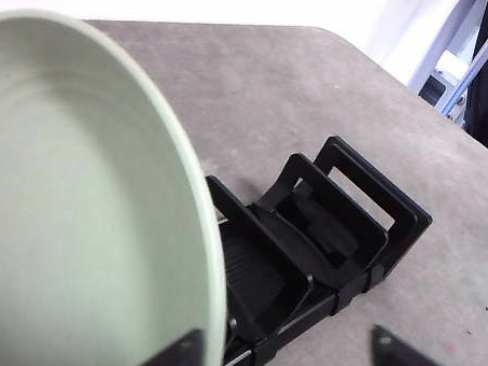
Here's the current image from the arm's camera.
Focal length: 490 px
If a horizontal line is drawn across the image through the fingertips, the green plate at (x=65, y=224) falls above it.
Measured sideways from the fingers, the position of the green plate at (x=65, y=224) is 9.1 centimeters left.
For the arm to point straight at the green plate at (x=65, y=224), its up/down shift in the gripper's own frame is 0.9 centimeters up.
